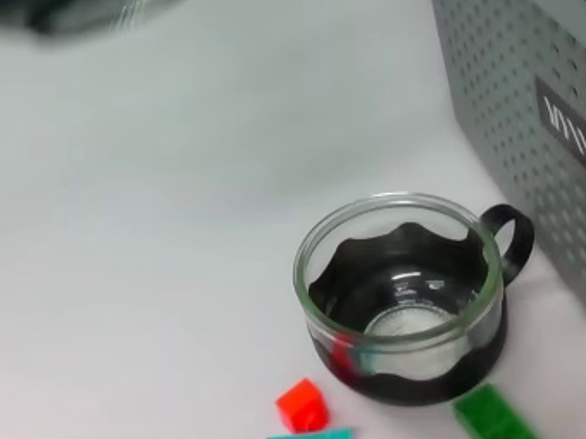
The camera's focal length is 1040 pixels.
[INFO] the cup @ [404, 276] grasp width: 7.4 centimetres
[INFO] camera range to the cup @ [404, 276]: 42.3 centimetres
